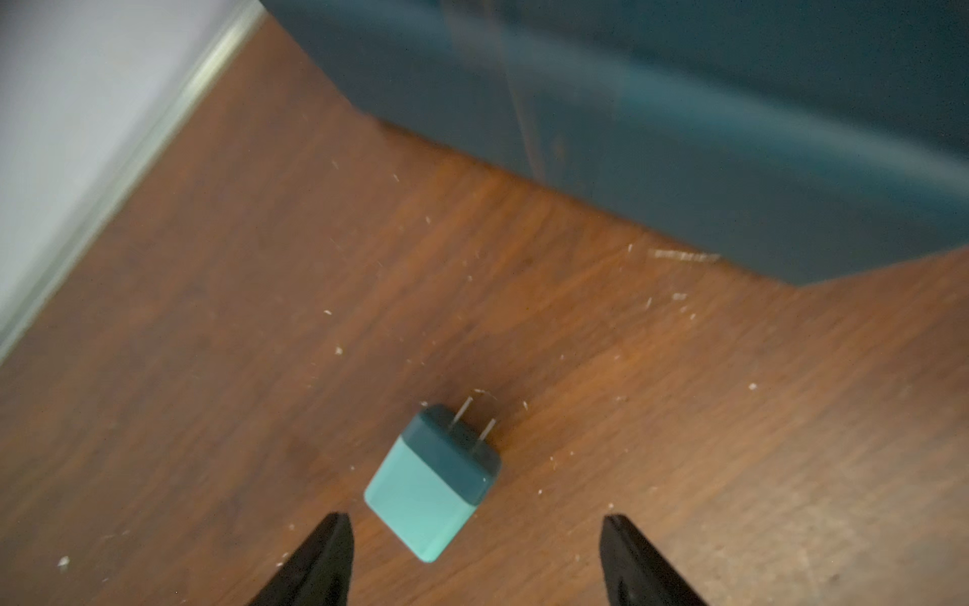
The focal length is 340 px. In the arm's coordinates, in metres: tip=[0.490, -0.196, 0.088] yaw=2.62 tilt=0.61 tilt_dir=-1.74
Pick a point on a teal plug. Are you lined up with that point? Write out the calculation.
Teal plug: pixel (439, 470)
Where the gripper would land if lowered vertically: (514, 452)
Error right in the picture: about -0.025 m
Error up in the picture: about -0.002 m
Picture right, in the arm's axes = (cos(yaw), sin(yaw)) = (cos(2.62), sin(2.62)) = (-0.867, 0.498)
Picture up, in the arm's axes = (-sin(yaw), cos(yaw)) = (-0.498, -0.867)
Move = error right * picture right + error up * picture up = -0.025 * (-0.867, 0.498) + (-0.002) * (-0.498, -0.867) = (0.023, -0.011) m
Target = tip + move = (0.490, -0.196) + (0.023, -0.011) = (0.513, -0.207) m
Distance to move = sqrt(0.023^2 + (-0.011)^2) = 0.025 m
Lined up (within 0.02 m)? 0.025 >= 0.02, so no
